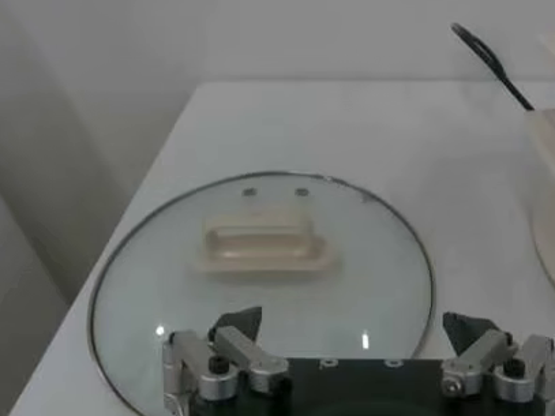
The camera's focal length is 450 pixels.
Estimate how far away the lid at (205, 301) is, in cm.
36.6
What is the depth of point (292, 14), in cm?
59.3
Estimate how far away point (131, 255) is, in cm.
39.4
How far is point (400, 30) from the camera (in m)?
0.603
